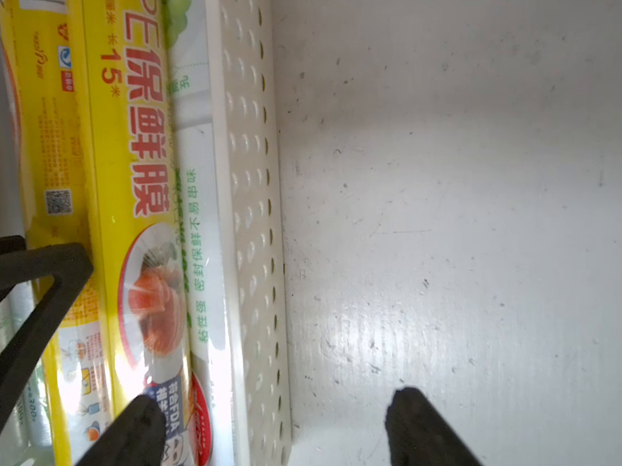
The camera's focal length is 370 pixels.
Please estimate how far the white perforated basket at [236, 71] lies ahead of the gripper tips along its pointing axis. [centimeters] 8.8
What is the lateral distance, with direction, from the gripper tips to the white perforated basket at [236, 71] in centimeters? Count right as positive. -1.6
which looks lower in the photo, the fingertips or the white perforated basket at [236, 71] the fingertips
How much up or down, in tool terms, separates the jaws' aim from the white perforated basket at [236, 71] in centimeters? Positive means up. 6.8
